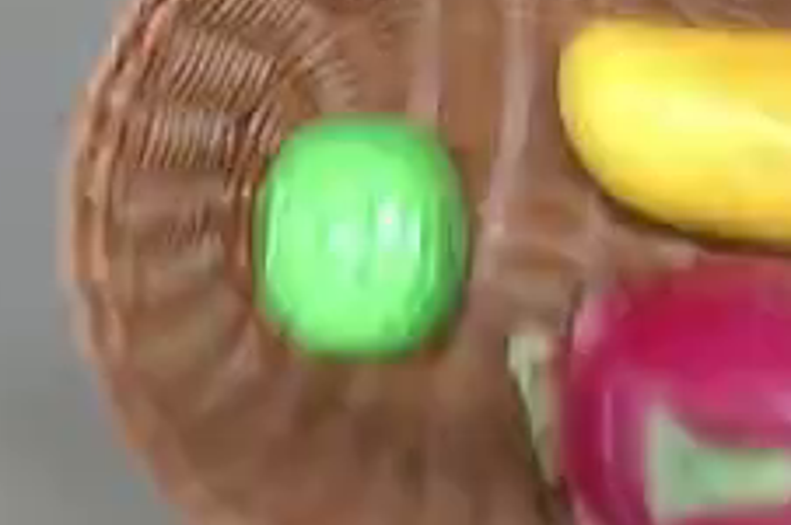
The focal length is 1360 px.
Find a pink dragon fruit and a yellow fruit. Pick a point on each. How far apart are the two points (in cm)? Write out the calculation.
Pink dragon fruit: pixel (764, 428), depth ~ 34.8 cm
Yellow fruit: pixel (785, 138), depth ~ 39.1 cm
Gap across the image ~ 8.5 cm
Depth gap = 39.1 - 34.8 = 4.3 cm
Straight-line distance = sqrt(gap across the image**2 + depth gap**2) = sqrt(8.5**2 + 4.3**2) = 9.5 cm
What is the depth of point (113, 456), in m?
0.480
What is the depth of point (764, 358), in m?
0.355
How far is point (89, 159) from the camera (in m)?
0.399
